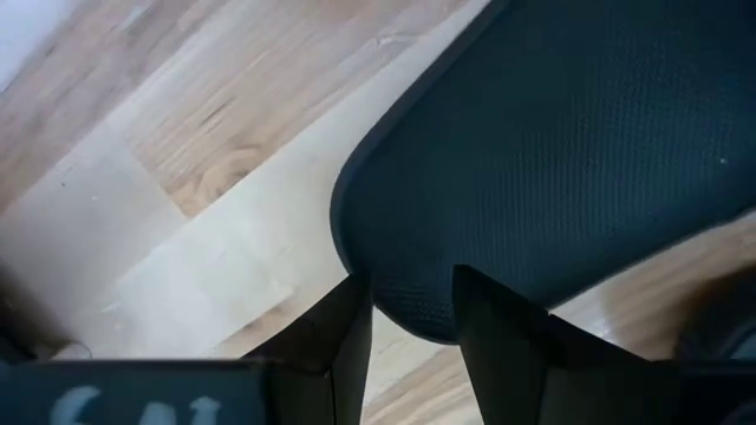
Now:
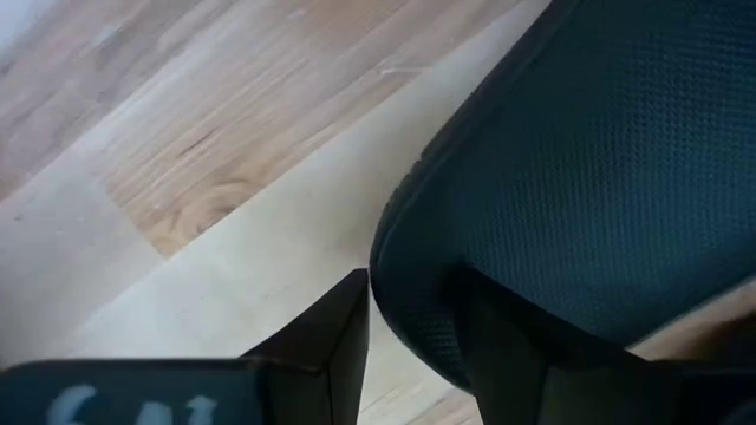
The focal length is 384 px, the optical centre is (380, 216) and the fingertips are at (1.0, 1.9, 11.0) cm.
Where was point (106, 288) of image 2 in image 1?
[137, 248]
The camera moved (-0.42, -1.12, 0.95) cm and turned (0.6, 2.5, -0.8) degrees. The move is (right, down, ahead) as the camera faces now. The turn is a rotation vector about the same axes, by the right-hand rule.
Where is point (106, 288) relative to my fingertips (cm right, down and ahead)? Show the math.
Match in image 1: (137, 248)
Lens distortion: small
Without the rotation = (137, 248) rotated by (-0.6, -2.5, 0.8) degrees = (112, 249)
Shift in y = 249 - 288 = -39 px
Pixels from centre = 249 - 216 = 33 px
Depth = (focal length × move down - pixels from centre × move ahead) / shift = (384 × (-1.12) - 33 × 0.95) / (-39) = (-430.08 - 31.35) / (-39) = -461.43 / (-39) = 11.8 cm
Right of the camera = (x - centre x) × depth / focal length = (106 - 380) × 11.8 / 384 = -8.4 cm
Down from the camera = (y - centre y) × depth / focal length = (288 - 216) × 11.8 / 384 = 2.2 cm
Offset = (right, down, depth) - fingertips = (-8.4, 2.2, 11.8) - (1.0, 1.9, 11.0) = (-9.4, 0.3, 0.8) cm
Between the fingers? no
